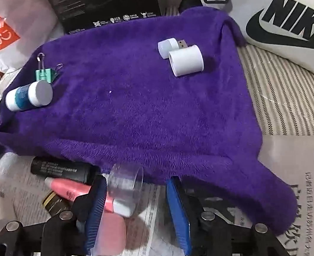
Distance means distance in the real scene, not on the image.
Query: distance between the point at (146, 31) and the point at (290, 94)?
Result: 20.6 cm.
Query: What's the camera depth reading for the pink tube located at (70, 189)?
Result: 13.2 cm.
Query: distance the pink tube located at (70, 189) and the point at (196, 71)
Result: 17.2 cm.
Query: how much further is the point at (146, 31) than the point at (209, 72) from the cam
Result: 4.7 cm.
Query: Which one is deeper in the image, the point at (120, 67) or the point at (210, 156)?
Result: The point at (120, 67).
